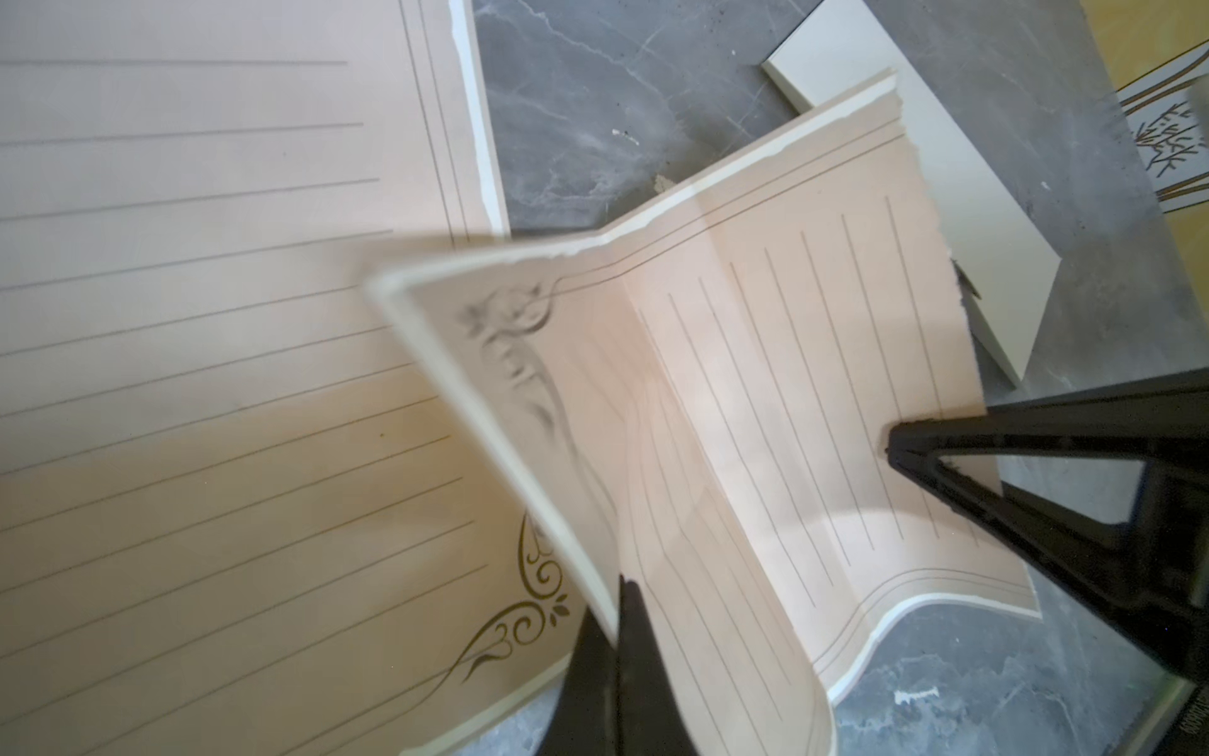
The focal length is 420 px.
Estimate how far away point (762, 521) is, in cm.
15.2
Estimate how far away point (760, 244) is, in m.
0.130
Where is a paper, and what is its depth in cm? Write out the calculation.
Pixel: (682, 366)
Edge pixels: (641, 207), (833, 699)
Apparent span = sqrt((833 - 641)^2 + (699 - 207)^2) = 528 px
Actual span ≈ 17.9 cm
Depth = focal length * actual span / apparent span = 420 * 17.9 / 528 = 14.2 cm
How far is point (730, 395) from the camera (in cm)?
14.5
